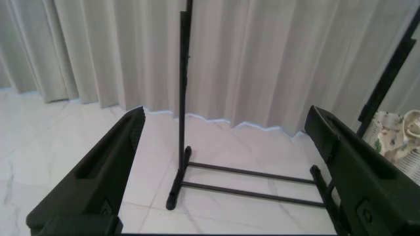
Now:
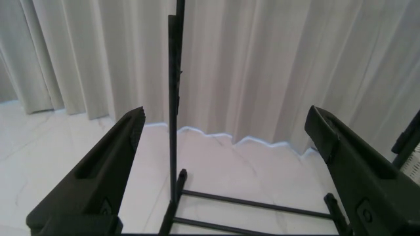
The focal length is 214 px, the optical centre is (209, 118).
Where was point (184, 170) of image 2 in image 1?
[189, 147]
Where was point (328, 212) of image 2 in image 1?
[312, 179]
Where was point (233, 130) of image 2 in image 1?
[231, 117]
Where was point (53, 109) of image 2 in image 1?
[68, 99]
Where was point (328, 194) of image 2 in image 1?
[313, 166]
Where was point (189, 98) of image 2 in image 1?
[192, 88]
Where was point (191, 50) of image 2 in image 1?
[194, 44]
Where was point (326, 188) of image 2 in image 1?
[312, 162]
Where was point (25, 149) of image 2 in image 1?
[48, 131]
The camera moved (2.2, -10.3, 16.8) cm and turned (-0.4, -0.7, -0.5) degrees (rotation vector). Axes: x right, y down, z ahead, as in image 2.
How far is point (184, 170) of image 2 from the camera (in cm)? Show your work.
In image 1: (189, 147)
Lens distortion: small
Corrected for the turn = (189, 147) rotated by (0.4, 0.7, 0.5) degrees = (191, 145)
Disparity in y = 145 - 170 = -25 px
Pixels from centre = 145 - 118 = 27 px
Depth = (focal length * move down - pixels from centre * move ahead) / disparity = (214 * (-10.3) - 27 * 16.8) / (-25) = (-2204.2 - 453.6) / (-25) = -2657.8 / (-25) = 106.3 cm
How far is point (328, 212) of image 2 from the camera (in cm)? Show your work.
In image 1: (312, 179)
Lens distortion: small
Corrected for the turn = (312, 179) rotated by (0.4, 0.7, 0.5) degrees = (314, 179)
Disparity in y = 179 - 212 = -33 px
Pixels from centre = 179 - 118 = 61 px
Depth = (focal length * move down - pixels from centre * move ahead) / disparity = (214 * (-10.3) - 61 * 16.8) / (-33) = (-2204.2 - 1024.8) / (-33) = -3229 / (-33) = 97.8 cm
